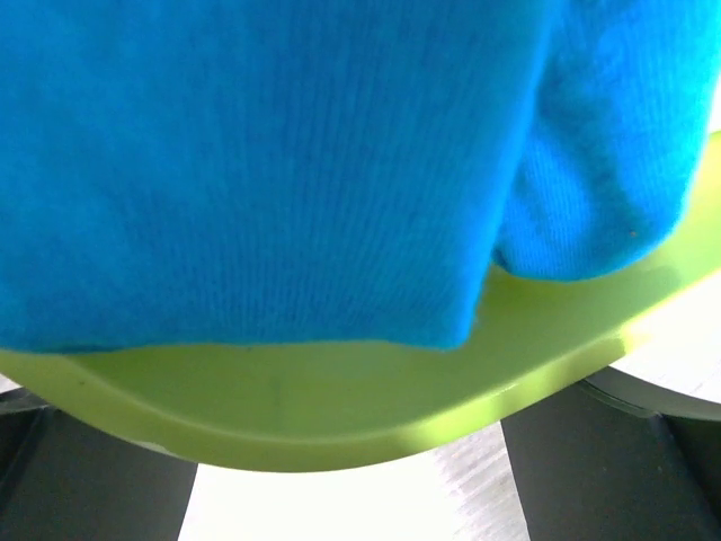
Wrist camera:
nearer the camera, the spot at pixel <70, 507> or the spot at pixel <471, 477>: spot at pixel <70, 507>
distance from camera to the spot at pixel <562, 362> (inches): 3.3
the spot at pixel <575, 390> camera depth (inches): 3.4
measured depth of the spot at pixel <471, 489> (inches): 8.4
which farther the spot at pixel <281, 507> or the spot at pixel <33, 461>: spot at pixel <281, 507>
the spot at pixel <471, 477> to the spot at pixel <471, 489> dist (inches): 0.3
